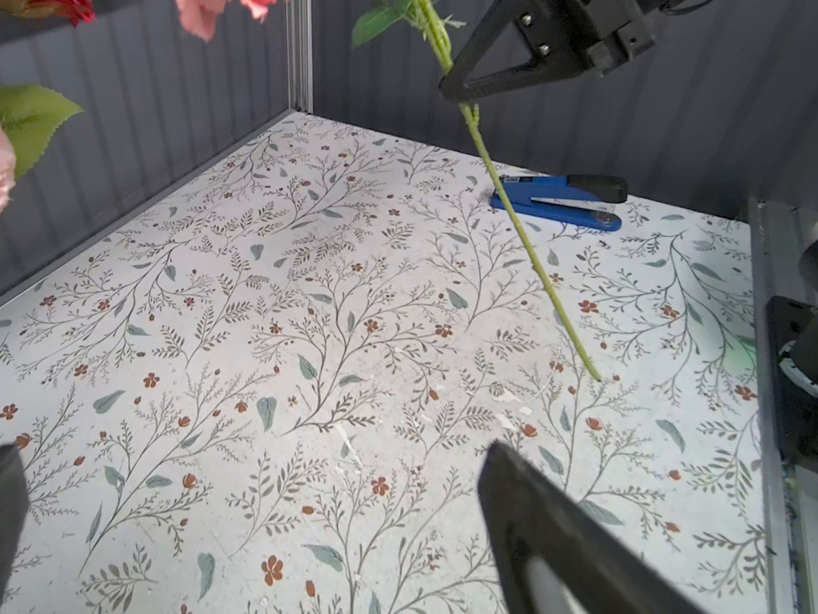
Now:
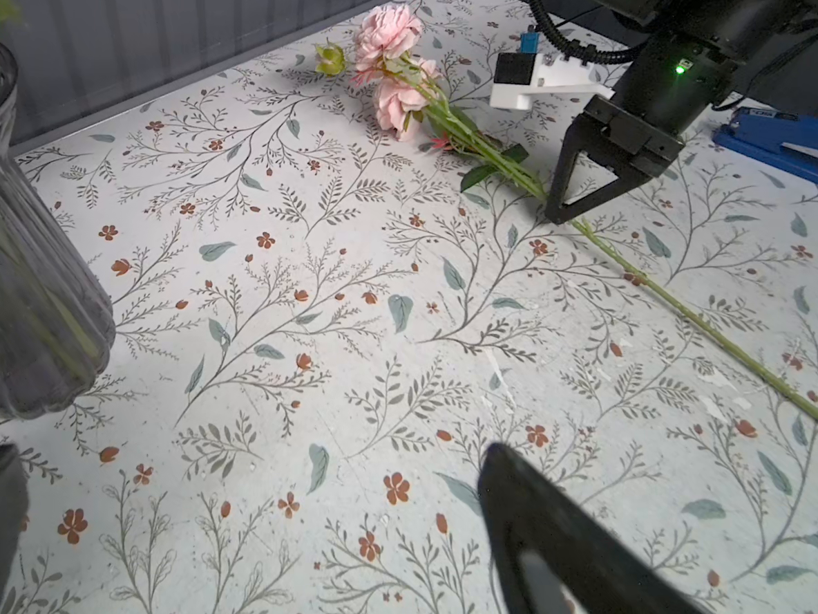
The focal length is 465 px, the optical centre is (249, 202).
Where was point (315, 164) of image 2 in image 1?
[190, 301]
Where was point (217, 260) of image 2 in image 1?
[110, 410]
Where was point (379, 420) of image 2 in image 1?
[255, 513]
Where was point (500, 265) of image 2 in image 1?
[343, 348]
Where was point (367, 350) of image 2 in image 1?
[242, 454]
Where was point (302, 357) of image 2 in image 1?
[188, 477]
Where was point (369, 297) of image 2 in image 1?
[241, 406]
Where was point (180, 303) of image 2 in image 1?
[78, 460]
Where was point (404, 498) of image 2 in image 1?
[279, 577]
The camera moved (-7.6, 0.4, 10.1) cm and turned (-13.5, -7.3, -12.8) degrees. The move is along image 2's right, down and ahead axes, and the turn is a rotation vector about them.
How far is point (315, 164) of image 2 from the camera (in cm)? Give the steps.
In image 1: (190, 301)
Lens distortion: small
Without the rotation = (190, 301) rotated by (13.5, 7.3, 12.8) degrees = (242, 182)
Shift in x = 242 - 315 = -73 px
Pixels from centre = 242 - 249 = -7 px
Depth = (focal length * move right - pixels from centre * move ahead) / shift = (465 * (-7.6) - (-7) * 10.1) / (-73) = (-3534 - (-70.7)) / (-73) = -3463.3 / (-73) = 47.4 cm
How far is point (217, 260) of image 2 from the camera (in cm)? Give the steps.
In image 1: (110, 410)
Lens distortion: small, but non-square pixels can throw off triangulation
Depth by eye ≈ 40.3 cm
